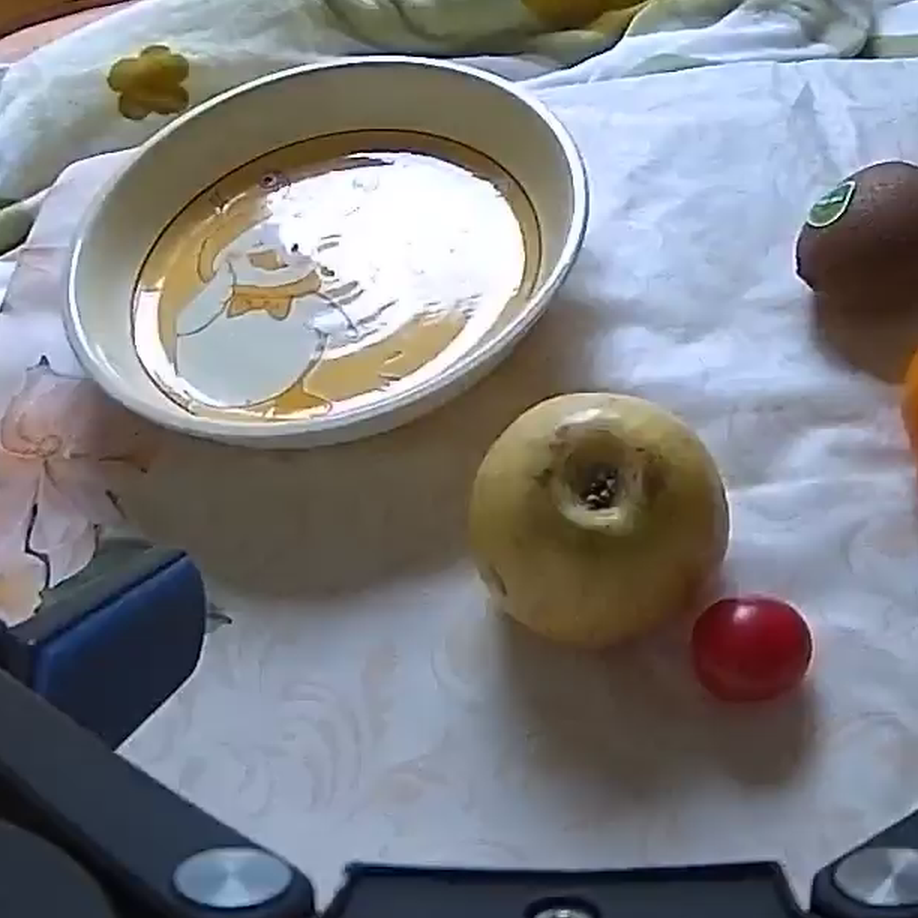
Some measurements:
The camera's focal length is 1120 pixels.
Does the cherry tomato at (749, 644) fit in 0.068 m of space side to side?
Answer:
yes
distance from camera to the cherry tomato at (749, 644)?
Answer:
approx. 0.283 m
